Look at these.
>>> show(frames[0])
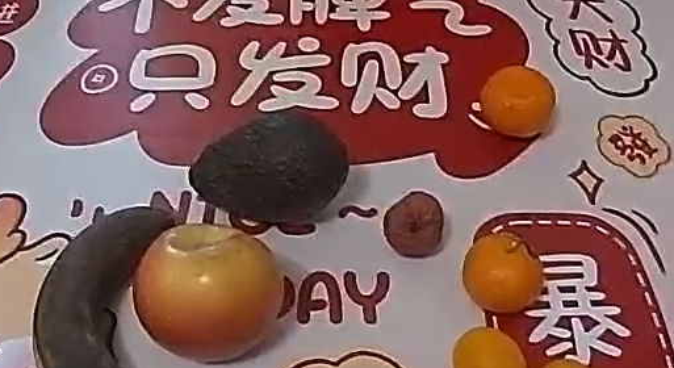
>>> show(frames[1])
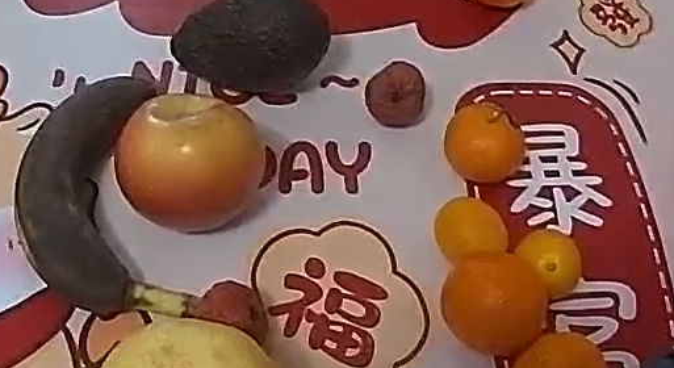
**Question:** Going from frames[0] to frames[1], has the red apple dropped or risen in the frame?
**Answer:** Risen

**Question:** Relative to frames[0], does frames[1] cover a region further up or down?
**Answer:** Down

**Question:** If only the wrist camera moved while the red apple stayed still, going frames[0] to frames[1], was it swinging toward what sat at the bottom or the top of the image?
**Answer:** The bottom

